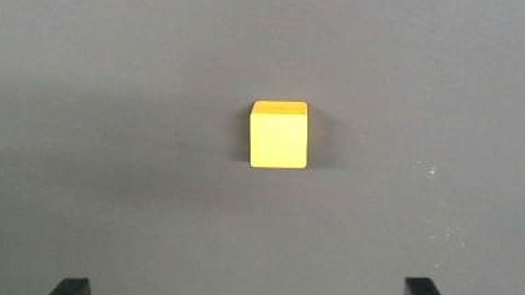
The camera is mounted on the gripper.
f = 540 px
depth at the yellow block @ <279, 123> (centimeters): 47.7
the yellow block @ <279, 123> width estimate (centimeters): 4.9
